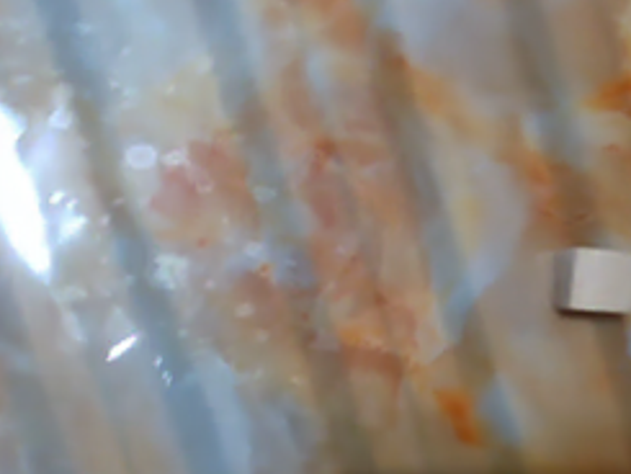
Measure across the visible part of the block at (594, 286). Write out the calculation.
Physical span: about 2.0 cm
Endpoints: (594, 248), (594, 315)
Span in the image = 315 - 248 = 67 px
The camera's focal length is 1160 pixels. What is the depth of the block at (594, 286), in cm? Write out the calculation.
Depth = focal length * physical span / span in the image = 1160 * 2.0 / 67 = 34.6 cm
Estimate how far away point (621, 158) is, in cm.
36.4
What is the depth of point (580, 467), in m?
0.37
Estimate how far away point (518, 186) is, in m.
0.36
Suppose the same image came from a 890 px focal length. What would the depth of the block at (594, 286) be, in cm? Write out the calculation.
Depth = focal length * physical span / span in the image = 890 * 2.0 / 67 = 26.6 cm
